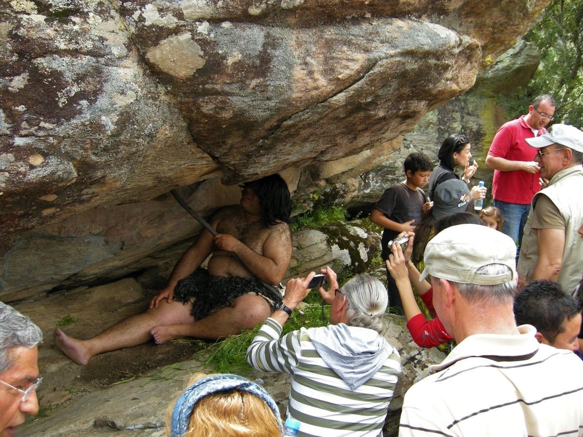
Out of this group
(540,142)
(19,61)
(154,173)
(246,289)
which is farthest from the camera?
(246,289)

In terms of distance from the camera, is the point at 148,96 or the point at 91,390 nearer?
the point at 148,96

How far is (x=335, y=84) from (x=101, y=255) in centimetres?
253

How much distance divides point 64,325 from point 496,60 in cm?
831

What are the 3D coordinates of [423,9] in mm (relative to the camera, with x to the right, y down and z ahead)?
(909, -1435, 3258)

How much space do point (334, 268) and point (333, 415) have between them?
3566 millimetres

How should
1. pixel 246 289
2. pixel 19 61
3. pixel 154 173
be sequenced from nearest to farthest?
pixel 19 61 < pixel 154 173 < pixel 246 289

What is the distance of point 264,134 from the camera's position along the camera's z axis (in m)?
3.10

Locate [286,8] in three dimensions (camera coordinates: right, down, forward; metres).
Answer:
(-0.03, -1.22, 2.75)

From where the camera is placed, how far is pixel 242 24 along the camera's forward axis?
269cm

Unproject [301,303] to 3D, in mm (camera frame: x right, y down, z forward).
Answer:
(103, 885, 4926)

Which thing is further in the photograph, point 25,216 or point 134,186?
point 134,186

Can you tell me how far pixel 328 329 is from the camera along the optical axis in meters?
2.64

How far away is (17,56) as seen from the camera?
7.22 ft

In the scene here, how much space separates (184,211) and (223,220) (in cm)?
38

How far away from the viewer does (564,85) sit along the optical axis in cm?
892

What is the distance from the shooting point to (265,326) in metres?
3.23

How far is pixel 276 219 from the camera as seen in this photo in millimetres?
4496

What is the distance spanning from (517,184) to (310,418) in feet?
13.4

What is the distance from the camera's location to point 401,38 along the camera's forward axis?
308 centimetres

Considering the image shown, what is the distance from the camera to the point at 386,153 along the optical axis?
5.38m

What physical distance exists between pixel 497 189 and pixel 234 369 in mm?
3767
